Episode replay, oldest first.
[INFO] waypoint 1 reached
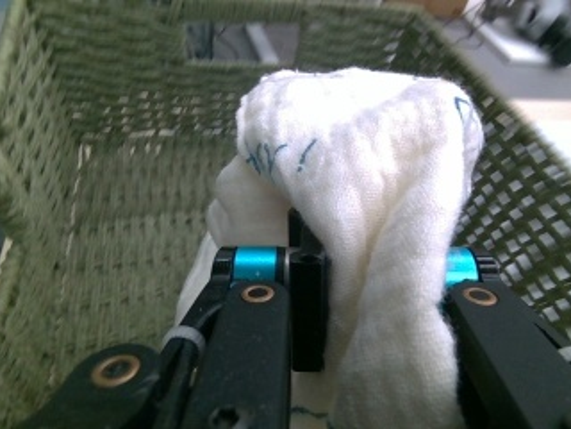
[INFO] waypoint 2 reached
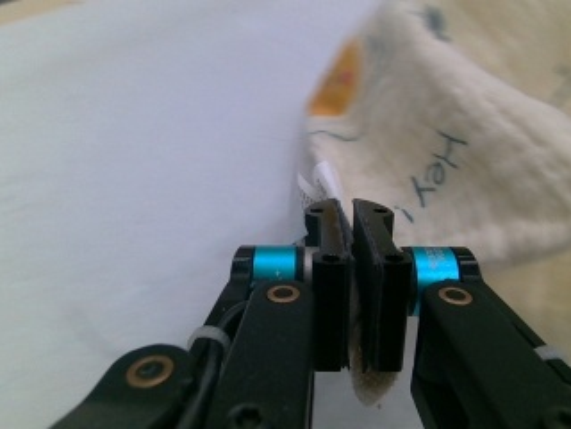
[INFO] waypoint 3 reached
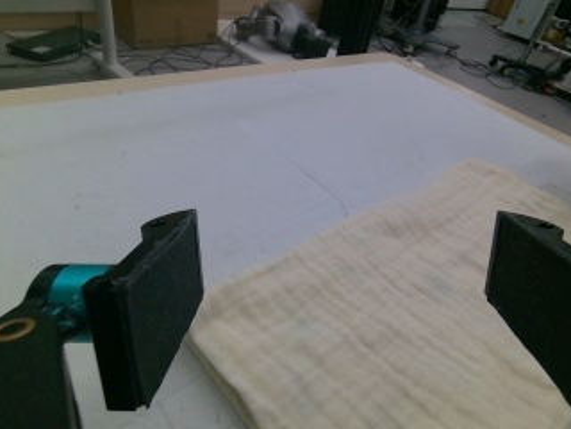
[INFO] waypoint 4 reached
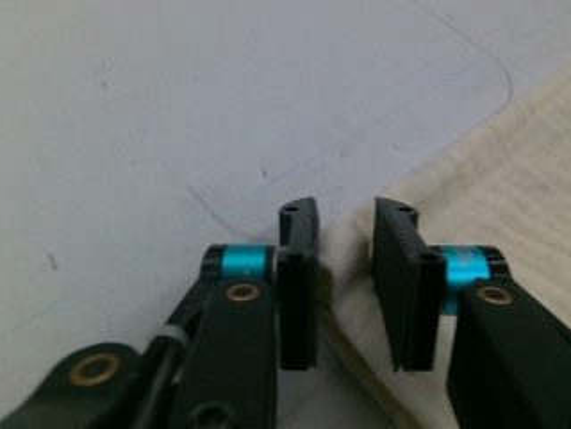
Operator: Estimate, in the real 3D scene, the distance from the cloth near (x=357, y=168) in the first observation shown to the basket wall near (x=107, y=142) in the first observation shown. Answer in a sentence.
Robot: Between the cloth near (x=357, y=168) in the first observation shown and the basket wall near (x=107, y=142) in the first observation shown, the distance is 27.8 cm.
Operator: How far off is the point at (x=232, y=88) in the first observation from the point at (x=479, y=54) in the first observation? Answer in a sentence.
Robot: The 3D distance between the point at (x=479, y=54) in the first observation and the point at (x=232, y=88) in the first observation comes to 217.9 cm.
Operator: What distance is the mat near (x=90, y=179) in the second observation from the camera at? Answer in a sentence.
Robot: The range from the camera to the mat near (x=90, y=179) in the second observation is 16.3 cm.
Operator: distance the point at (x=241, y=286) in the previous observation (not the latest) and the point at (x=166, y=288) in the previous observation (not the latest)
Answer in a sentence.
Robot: Going straight from the point at (x=241, y=286) in the previous observation (not the latest) to the point at (x=166, y=288) in the previous observation (not the latest) covers 12.3 cm.
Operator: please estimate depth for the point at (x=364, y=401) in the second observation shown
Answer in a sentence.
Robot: The distance between the lens and the point at (x=364, y=401) in the second observation shown is 8.7 cm.
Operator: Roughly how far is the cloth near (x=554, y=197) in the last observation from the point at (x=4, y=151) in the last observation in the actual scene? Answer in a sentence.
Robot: The Euclidean distance from the cloth near (x=554, y=197) in the last observation to the point at (x=4, y=151) in the last observation measures 18.6 cm.
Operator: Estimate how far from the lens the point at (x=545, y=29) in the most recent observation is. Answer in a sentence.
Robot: The z-distance from the camera to the point at (x=545, y=29) in the most recent observation is 18.6 cm.
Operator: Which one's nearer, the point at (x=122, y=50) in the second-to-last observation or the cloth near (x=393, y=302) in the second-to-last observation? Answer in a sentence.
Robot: Of the two, the point at (x=122, y=50) in the second-to-last observation and the cloth near (x=393, y=302) in the second-to-last observation, the one nearest the camera is the cloth near (x=393, y=302) in the second-to-last observation.
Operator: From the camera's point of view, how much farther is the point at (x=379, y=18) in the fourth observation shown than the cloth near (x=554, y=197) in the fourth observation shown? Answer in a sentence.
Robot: The distance from the camera to the point at (x=379, y=18) in the fourth observation shown minus the distance to the cloth near (x=554, y=197) in the fourth observation shown comes out to 5.1 cm.
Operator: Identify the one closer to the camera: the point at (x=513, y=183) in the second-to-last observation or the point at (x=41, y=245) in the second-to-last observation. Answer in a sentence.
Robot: Between the point at (x=513, y=183) in the second-to-last observation and the point at (x=41, y=245) in the second-to-last observation, the one closer to the camera is the point at (x=41, y=245) in the second-to-last observation.
